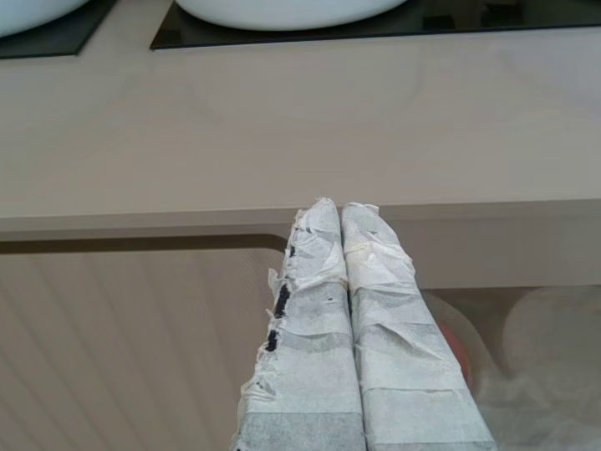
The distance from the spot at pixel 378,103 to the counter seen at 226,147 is 13.9 cm.
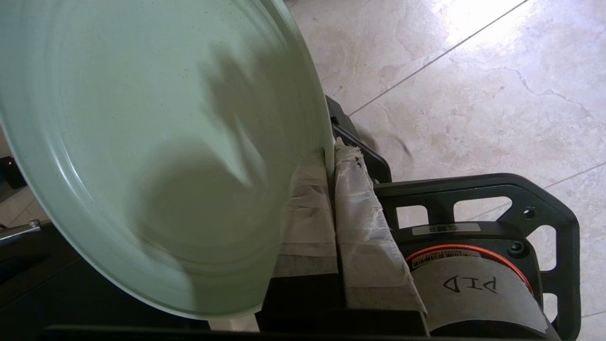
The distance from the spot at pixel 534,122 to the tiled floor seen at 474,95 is 12.0 cm.
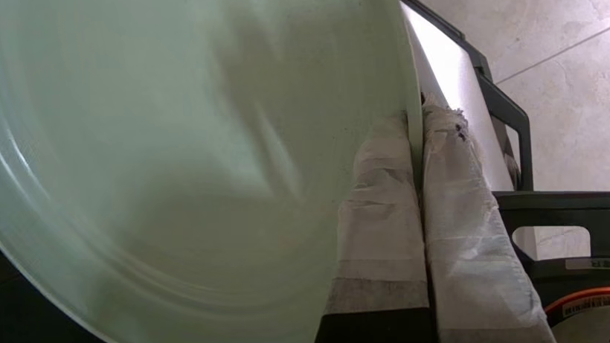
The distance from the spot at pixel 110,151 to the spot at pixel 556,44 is 82.4 cm.
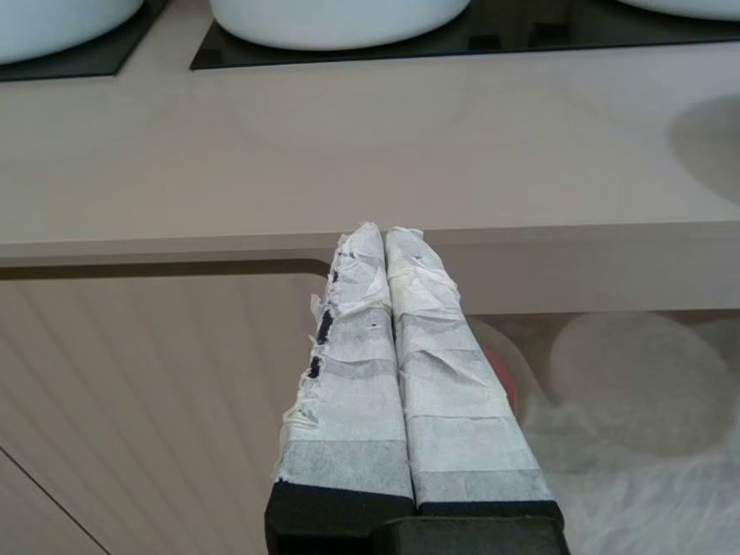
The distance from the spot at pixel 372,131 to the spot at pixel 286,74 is 14.5 cm.
